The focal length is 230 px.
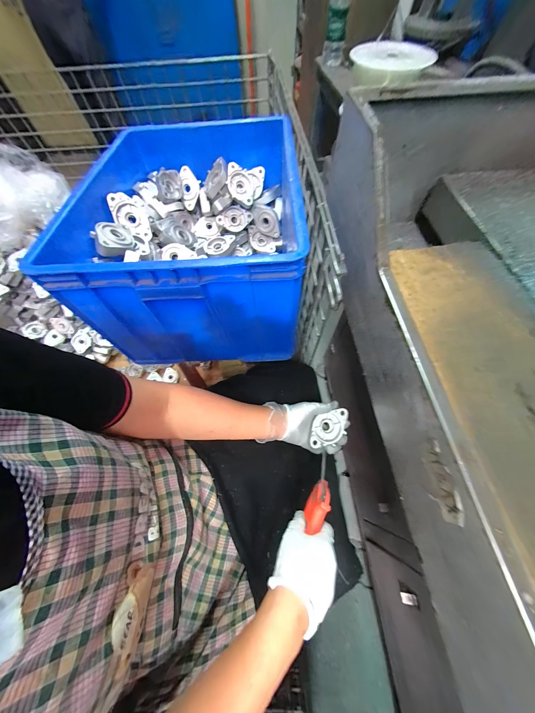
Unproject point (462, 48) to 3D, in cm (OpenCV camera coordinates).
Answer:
(101.0, -159.5, 121.6)

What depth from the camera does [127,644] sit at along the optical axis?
205mm

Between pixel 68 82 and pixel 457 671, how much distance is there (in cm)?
156.8

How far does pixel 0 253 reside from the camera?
866 millimetres

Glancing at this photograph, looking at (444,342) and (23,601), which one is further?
(444,342)

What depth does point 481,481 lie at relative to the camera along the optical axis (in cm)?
21.9

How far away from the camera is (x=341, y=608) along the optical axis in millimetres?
830

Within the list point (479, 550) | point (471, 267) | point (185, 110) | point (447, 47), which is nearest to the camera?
point (479, 550)

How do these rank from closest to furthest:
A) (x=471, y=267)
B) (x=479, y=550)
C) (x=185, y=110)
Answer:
(x=479, y=550) < (x=471, y=267) < (x=185, y=110)

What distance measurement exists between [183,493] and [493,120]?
0.88 m

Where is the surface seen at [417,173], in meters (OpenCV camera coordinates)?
(0.339, -0.413, 0.530)

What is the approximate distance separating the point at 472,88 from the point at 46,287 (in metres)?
0.79

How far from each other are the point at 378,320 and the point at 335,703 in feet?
3.93

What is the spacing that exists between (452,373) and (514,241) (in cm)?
32.9

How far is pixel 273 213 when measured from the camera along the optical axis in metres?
0.65

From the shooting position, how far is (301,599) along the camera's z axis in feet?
0.85

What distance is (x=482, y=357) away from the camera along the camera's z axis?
0.962ft

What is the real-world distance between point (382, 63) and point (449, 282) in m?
1.11

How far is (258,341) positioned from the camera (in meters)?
0.51

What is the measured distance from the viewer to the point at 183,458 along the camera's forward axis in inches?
16.24

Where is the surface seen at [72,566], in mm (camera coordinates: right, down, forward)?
(-141, 152, 170)

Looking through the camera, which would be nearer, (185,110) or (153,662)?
(153,662)

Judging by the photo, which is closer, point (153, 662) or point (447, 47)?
point (153, 662)
